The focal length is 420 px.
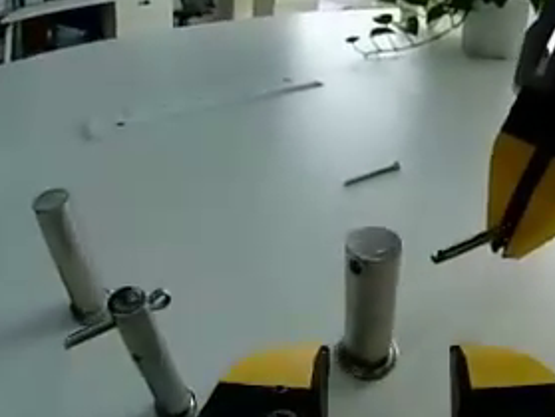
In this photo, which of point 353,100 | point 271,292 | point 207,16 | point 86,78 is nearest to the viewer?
point 271,292

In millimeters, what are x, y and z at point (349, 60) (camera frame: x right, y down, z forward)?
(107, -232, 625)

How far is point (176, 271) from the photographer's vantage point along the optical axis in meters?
0.228

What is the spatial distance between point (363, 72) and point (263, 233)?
0.392 meters

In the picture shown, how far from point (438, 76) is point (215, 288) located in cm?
48.6

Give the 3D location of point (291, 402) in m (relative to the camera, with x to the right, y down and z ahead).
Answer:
(0.001, 0.040, 0.080)

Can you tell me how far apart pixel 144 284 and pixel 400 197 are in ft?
0.579

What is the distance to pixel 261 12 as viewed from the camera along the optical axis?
327.8 centimetres

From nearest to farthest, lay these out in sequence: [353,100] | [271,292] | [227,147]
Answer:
[271,292], [227,147], [353,100]

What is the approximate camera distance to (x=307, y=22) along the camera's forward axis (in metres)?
0.960

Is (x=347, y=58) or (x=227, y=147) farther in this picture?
(x=347, y=58)

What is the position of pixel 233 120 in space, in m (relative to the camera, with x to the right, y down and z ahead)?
(-0.045, -0.086, 0.410)

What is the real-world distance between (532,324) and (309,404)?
15.1 centimetres

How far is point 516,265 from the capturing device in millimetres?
212

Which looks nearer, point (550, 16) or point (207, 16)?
point (550, 16)

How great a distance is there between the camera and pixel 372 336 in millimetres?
155

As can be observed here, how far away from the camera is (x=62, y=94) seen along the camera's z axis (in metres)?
0.522

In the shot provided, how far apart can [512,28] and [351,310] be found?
70.9 centimetres

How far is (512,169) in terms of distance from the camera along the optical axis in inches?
5.82

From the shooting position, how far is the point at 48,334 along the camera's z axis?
18.5 centimetres

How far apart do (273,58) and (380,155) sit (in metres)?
0.365

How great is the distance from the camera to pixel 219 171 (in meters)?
0.321
